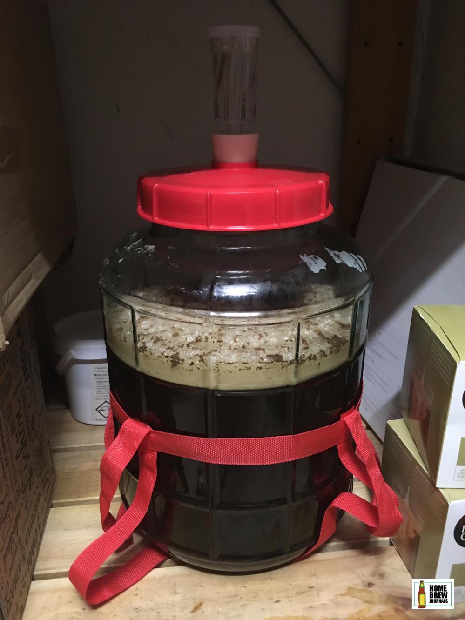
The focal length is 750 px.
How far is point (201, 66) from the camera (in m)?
0.92
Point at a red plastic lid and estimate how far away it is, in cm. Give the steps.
Location: (233, 197)
Endpoints: (139, 199), (328, 197)
Span in the image = √((328 - 139)² + (199 - 197)²) = 189 px
Physical span ≈ 16.2 cm
Distance = focal length × physical span / span in the image = 750 × 16.2 / 189 = 64.3 cm
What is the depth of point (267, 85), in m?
0.95
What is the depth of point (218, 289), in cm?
67.6
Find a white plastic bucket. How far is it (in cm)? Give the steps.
Location: (84, 366)
Endpoints: (76, 315), (91, 423)
Span in the image = √((91 - 76)² + (423 - 315)²) = 109 px
Physical span ≈ 13.2 cm
Distance = focal length × physical span / span in the image = 750 × 13.2 / 109 = 90.8 cm
